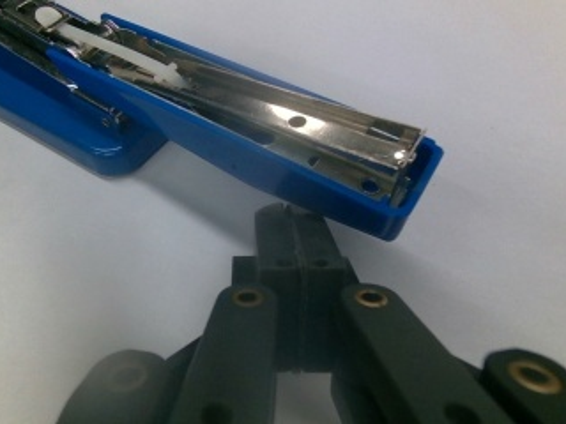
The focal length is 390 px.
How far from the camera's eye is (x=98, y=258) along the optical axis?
0.361 feet

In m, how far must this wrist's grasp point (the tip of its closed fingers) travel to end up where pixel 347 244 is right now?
0.02

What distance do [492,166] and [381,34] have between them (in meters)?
0.08

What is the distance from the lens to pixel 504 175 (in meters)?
0.14

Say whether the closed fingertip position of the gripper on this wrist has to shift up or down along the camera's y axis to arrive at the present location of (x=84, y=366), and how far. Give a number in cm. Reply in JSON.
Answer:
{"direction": "down", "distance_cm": 3.4}

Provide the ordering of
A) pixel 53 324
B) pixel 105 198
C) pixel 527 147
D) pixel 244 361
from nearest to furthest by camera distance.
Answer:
pixel 244 361
pixel 53 324
pixel 105 198
pixel 527 147

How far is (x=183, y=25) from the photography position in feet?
0.56

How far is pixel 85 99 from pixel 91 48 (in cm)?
1.6

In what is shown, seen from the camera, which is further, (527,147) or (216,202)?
(527,147)

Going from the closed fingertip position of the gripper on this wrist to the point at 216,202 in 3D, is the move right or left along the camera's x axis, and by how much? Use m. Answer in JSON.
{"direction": "left", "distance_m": 0.021}

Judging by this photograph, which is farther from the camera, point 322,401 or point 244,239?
point 244,239

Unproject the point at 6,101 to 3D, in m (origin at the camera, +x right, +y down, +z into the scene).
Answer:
(-0.099, -0.040, 0.128)

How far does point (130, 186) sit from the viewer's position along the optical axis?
0.12 m

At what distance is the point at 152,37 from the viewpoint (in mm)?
115

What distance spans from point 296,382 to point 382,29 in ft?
0.51

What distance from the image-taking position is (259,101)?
97 millimetres

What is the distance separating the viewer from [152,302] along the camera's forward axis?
0.10m

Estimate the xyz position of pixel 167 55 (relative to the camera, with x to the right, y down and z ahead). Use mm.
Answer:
(-34, -46, 111)

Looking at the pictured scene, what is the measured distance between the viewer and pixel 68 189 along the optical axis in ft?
0.40

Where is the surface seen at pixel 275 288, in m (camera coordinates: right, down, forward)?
(-0.002, 0.015, 0.074)

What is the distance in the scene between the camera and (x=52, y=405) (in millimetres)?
90

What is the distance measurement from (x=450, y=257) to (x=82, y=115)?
12.5cm

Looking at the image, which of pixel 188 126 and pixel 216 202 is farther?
pixel 216 202

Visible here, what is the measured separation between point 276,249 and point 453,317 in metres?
0.06

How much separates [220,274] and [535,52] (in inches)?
6.47

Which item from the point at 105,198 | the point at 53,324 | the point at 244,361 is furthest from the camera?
the point at 105,198

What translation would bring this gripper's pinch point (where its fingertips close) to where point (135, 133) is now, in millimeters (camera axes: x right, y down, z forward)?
(-47, -32, 9)
